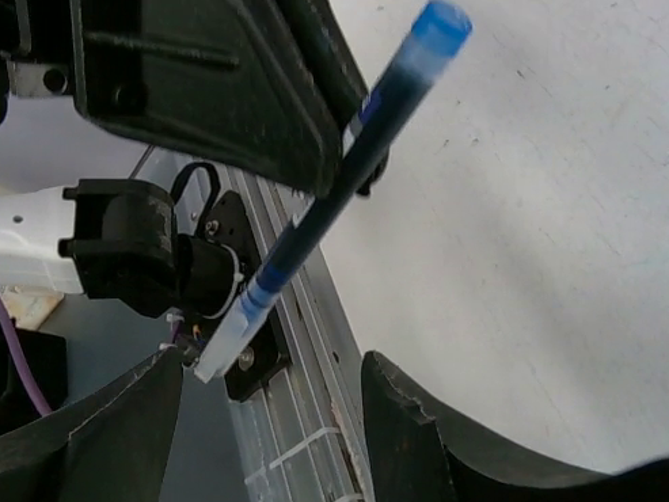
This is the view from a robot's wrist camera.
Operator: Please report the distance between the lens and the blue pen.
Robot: Close to 8.9 cm.
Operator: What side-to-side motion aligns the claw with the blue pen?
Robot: Maybe 3.2 cm right.
